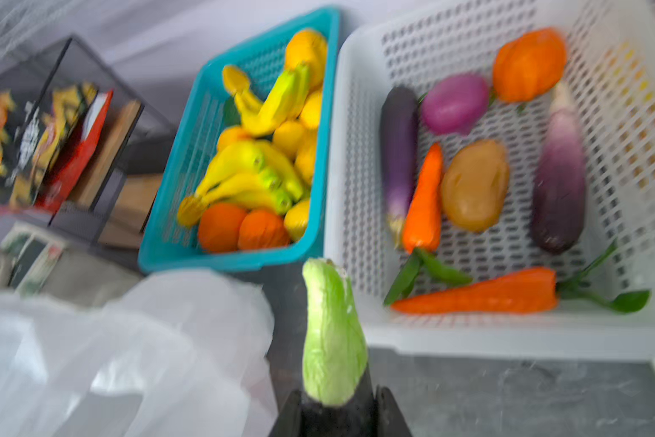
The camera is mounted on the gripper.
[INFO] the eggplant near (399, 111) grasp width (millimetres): 39
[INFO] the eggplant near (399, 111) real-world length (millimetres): 191
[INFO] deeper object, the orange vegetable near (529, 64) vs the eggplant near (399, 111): eggplant
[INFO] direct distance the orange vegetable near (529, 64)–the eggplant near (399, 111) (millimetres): 136
